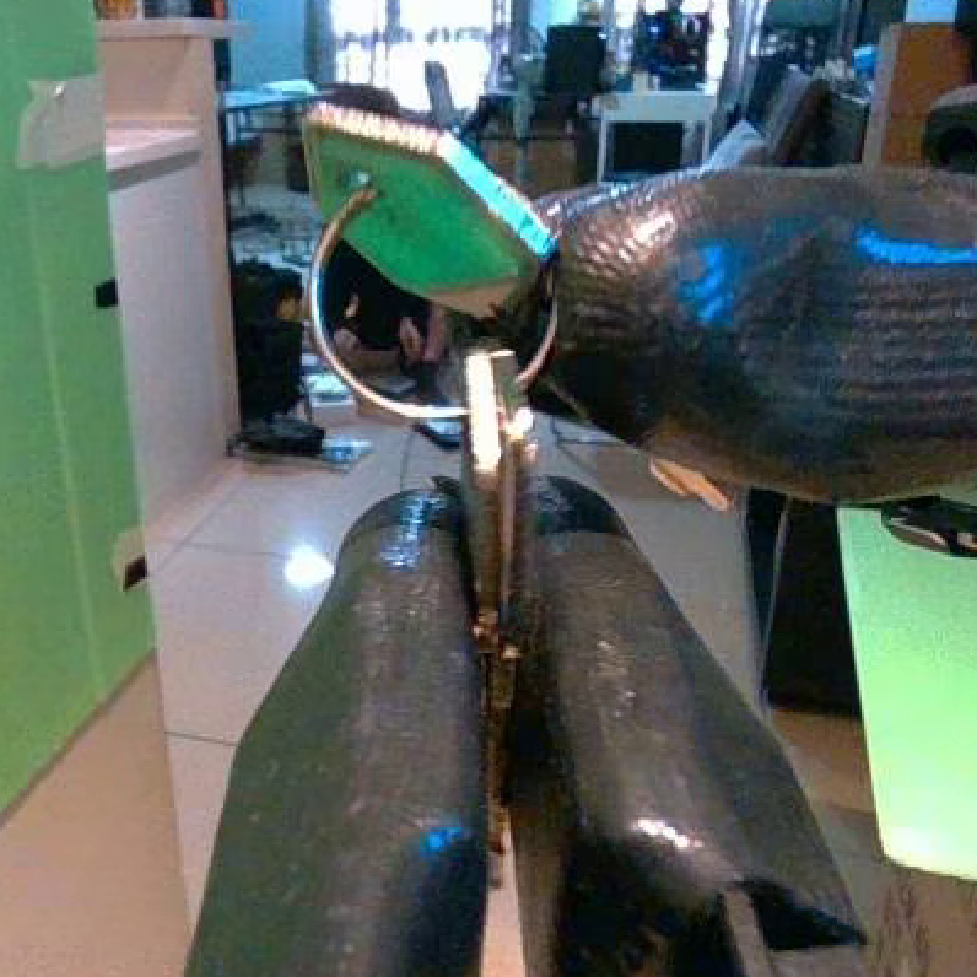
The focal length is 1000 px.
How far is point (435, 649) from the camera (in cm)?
6.8
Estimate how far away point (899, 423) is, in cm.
8.3
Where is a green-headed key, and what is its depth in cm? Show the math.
Position in the image: (447, 231)
Opposite edges: (311, 111), (520, 293)
Apparent span = √((520 − 311)² + (293 − 111)²) = 277 px
Real span ≈ 2.1 cm
Distance = focal length × real span / apparent span = 1000 × 2.1 / 277 = 7.6 cm
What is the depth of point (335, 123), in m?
0.075
